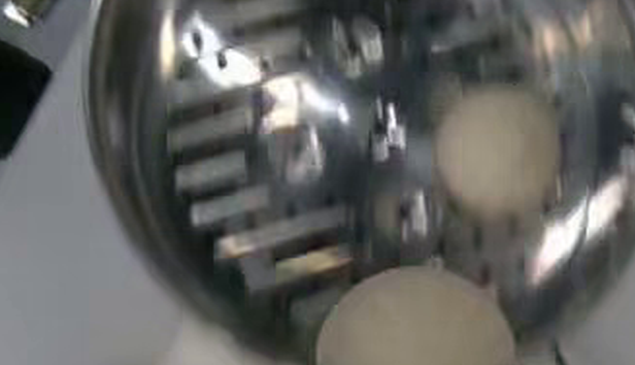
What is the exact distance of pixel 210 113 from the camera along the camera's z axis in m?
0.358

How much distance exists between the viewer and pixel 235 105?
36.2 cm

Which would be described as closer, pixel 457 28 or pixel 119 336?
pixel 457 28

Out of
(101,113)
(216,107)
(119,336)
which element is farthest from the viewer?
(119,336)

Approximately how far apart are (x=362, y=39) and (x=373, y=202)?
0.094 meters

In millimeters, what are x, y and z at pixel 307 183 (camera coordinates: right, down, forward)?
(-4, 1, 363)

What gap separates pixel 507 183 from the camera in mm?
345

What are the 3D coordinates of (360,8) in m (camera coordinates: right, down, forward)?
(0.026, -0.099, 0.380)

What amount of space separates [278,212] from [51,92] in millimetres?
282

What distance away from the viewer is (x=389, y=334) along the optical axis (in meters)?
0.225

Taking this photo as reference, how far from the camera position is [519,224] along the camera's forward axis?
13.38 inches

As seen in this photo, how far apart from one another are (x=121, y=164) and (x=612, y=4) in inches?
10.65

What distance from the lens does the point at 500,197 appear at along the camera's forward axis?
344 millimetres

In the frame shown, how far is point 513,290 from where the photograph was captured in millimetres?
325

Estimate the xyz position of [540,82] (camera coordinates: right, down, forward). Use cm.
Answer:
(13.0, -5.8, 36.6)

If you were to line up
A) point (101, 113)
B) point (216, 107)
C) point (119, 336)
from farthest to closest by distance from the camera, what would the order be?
point (119, 336), point (216, 107), point (101, 113)

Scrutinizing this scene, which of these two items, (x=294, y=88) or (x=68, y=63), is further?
(x=68, y=63)

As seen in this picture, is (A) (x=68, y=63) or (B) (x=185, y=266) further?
(A) (x=68, y=63)

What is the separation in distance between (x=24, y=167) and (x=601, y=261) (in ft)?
1.436

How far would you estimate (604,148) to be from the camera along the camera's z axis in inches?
13.28

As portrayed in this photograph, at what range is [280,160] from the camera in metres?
0.365

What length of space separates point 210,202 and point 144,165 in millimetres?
39

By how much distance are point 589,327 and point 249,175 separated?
0.344 meters
